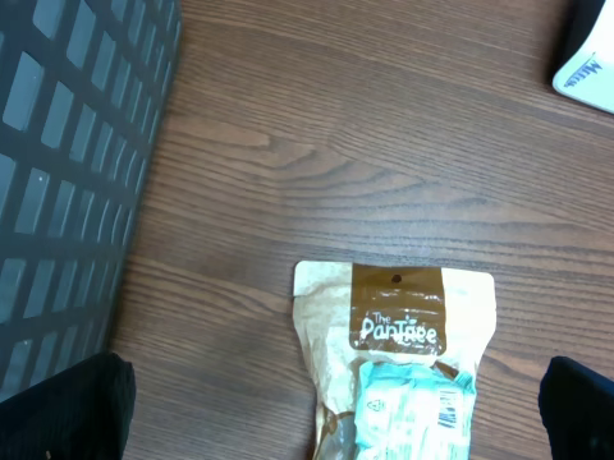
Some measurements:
Compute the depth of the spot at pixel [22, 440] in camera coordinates.
(1) 17 millimetres
(2) 34 millimetres
(3) 67 millimetres
(4) 133 millimetres

(3) 67 millimetres

The spot at pixel [413, 303] is how far from the camera?
(1) 638 millimetres
(2) 299 millimetres

(2) 299 millimetres

what is distance between the spot at pixel [595, 81] and the spot at pixel [22, 440]
(1) 403 millimetres
(2) 224 millimetres

(1) 403 millimetres

Is the spot at pixel [375, 401] nearer to the point the photo was taken from than the spot at pixel [595, 81]?
(1) No
(2) Yes

(2) Yes

